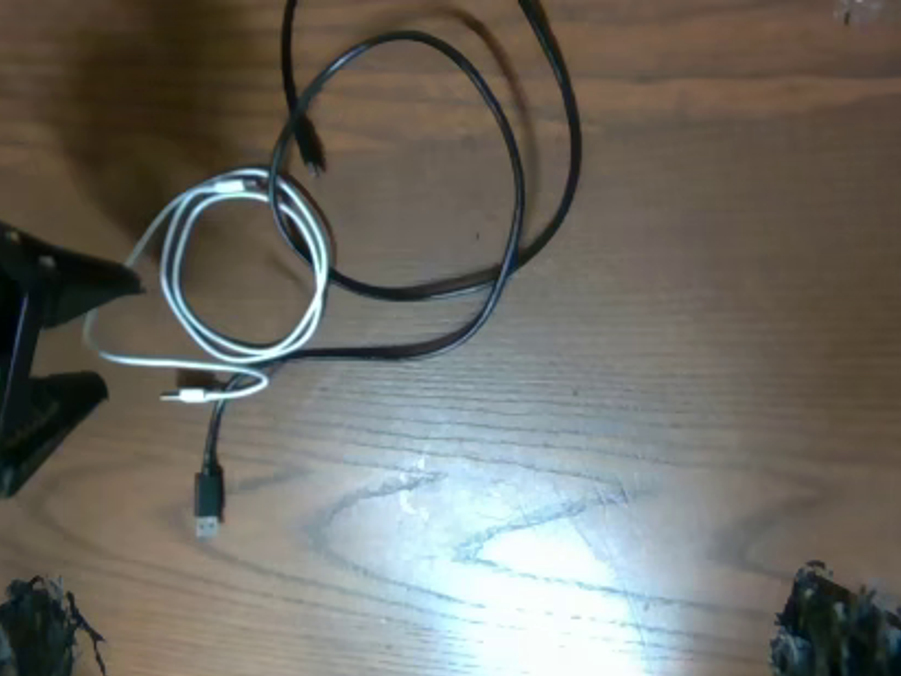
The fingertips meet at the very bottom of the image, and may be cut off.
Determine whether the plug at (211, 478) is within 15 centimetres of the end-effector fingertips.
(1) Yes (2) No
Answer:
2
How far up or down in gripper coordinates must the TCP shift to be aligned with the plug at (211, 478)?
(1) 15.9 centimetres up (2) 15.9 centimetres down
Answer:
2
